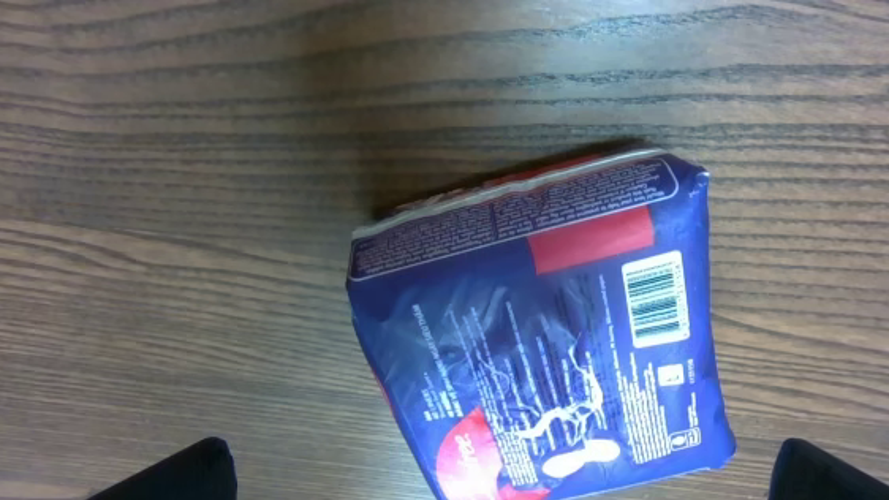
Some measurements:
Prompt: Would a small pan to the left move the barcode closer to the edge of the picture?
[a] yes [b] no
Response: [a] yes

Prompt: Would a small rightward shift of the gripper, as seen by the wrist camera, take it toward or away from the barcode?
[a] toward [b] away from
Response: [a] toward

